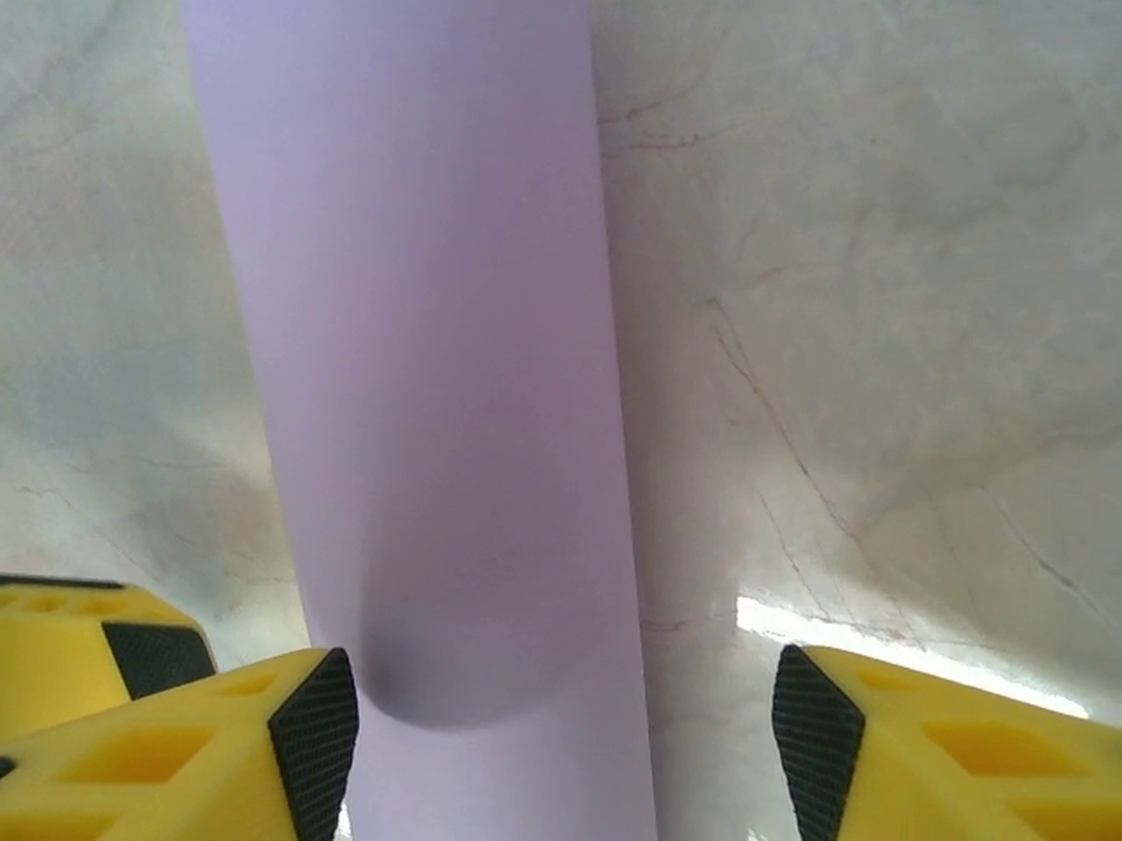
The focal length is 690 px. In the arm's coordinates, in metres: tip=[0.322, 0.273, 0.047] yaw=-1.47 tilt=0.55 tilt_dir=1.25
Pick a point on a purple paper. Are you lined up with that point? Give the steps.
Purple paper: at (404, 144)
Going straight down, the gripper lands at: (614, 626)
Error right in the image ≈ -0.022 m
Error up in the image ≈ 0.070 m
Image right, in the arm's axes = (cos(yaw), sin(yaw)) = (cos(-1.47), sin(-1.47)) = (0.101, -0.995)
Image up, in the arm's axes = (-sin(yaw), cos(yaw)) = (0.995, 0.101)
Move = error right · image right + error up · image up = -0.022 · (0.101, -0.995) + 0.070 · (0.995, 0.101) = (0.067, 0.029) m
New position = tip + move = (0.322, 0.273) + (0.067, 0.029) = (0.389, 0.302) m
Length of the move = √(0.067² + 0.029²) = 0.073 m
Lined up (within 0.02 m)? 0.073 ≥ 0.02, so no
